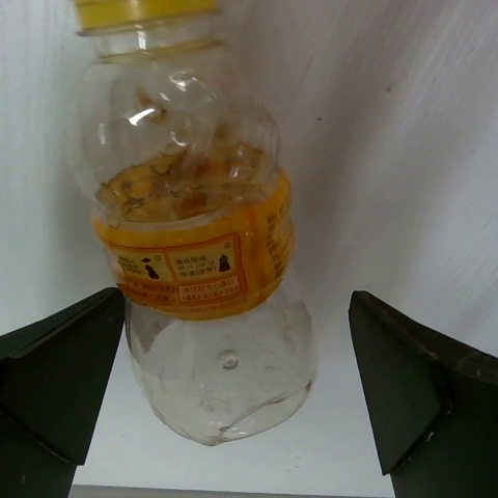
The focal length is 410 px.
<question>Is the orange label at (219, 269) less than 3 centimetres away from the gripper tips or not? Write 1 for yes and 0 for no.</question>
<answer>0</answer>
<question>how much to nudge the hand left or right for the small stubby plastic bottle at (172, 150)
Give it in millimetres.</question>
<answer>Left by 15 millimetres.</answer>
